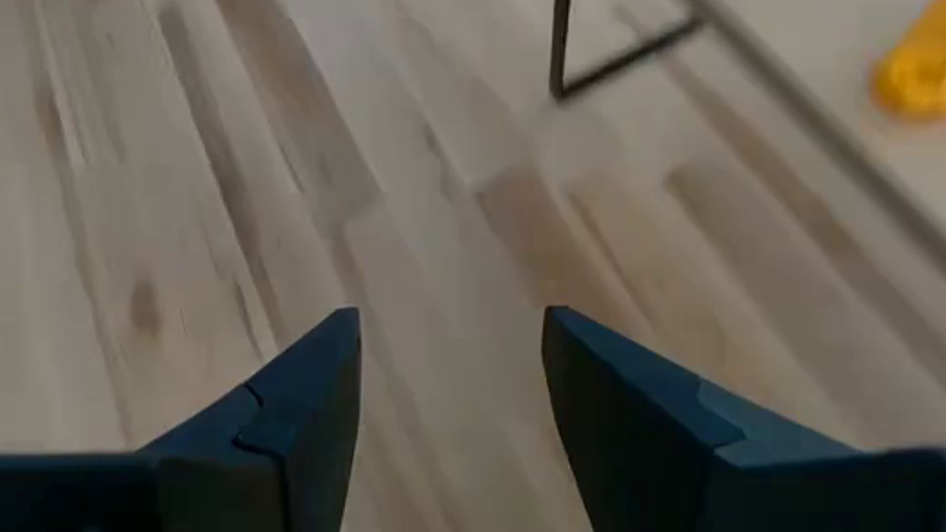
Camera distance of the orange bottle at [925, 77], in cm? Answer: 15.0
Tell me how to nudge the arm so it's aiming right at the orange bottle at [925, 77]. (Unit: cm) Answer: 12.3 right, 4.0 up
